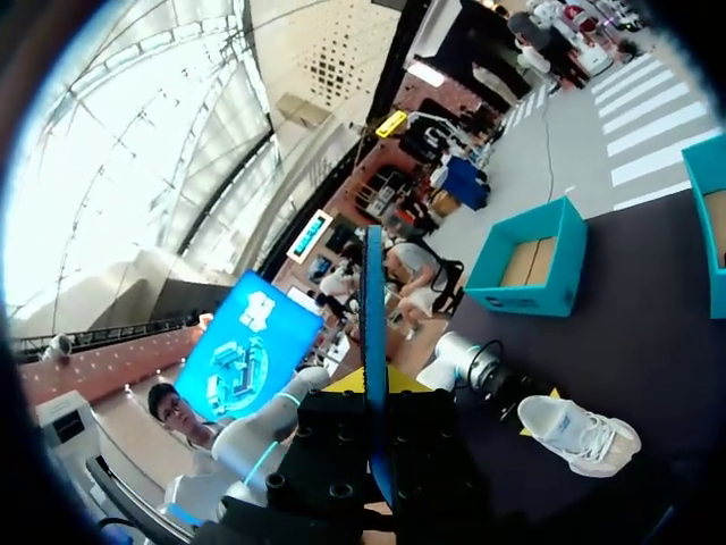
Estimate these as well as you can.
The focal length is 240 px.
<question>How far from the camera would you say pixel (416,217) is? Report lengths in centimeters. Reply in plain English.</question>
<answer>The distance between the lens and pixel (416,217) is 502.5cm.</answer>
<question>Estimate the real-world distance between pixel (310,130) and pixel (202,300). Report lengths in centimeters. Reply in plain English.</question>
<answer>Straight-line distance, pixel (310,130) to pixel (202,300): 546.5cm.</answer>
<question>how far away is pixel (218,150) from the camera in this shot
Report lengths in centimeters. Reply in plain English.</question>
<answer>The range from the camera to pixel (218,150) is 400.2cm.</answer>
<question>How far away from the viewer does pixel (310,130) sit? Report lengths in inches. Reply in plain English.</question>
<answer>In this image, the depth of pixel (310,130) is roughly 214.9in.</answer>
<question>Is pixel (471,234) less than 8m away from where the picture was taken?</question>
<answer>yes</answer>
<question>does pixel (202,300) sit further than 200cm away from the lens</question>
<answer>yes</answer>
